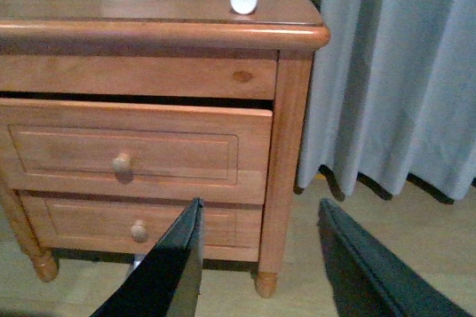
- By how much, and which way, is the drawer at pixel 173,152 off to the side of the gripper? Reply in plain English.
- Relative to the jaws, the side-to-side position of the drawer at pixel 173,152 is 3.3in left.
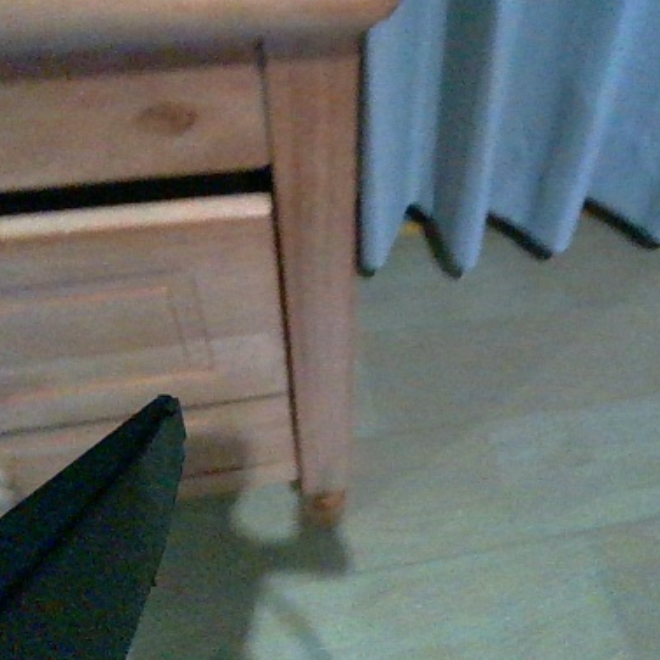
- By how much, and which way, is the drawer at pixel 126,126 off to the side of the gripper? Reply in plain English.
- Relative to the jaws, the side-to-side position of the drawer at pixel 126,126 is 4.7in left.
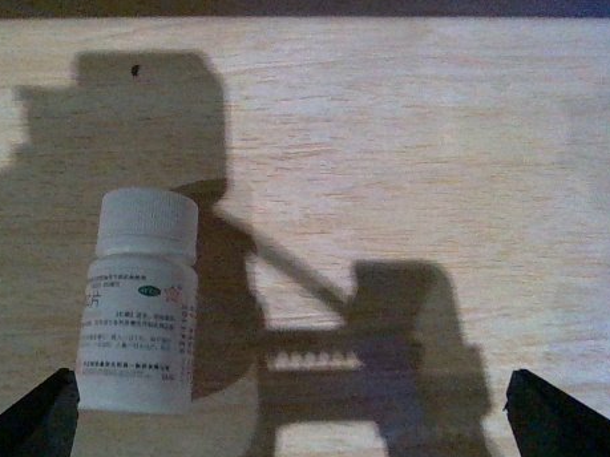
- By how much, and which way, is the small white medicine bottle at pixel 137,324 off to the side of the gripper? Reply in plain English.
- Relative to the jaws, the side-to-side position of the small white medicine bottle at pixel 137,324 is 1.4in left.
